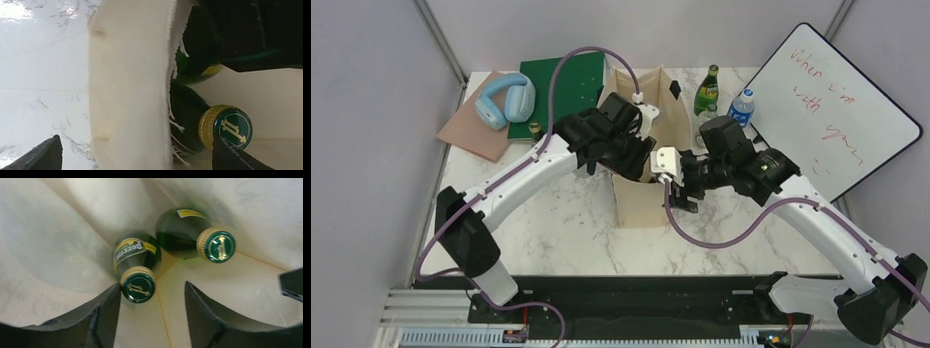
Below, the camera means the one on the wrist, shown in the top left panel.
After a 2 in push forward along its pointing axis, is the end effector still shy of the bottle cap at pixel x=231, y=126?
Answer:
no
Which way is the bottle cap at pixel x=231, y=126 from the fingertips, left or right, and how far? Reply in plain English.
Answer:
The lateral offset of the bottle cap at pixel x=231, y=126 from the gripper fingertips is 51 mm to the right.
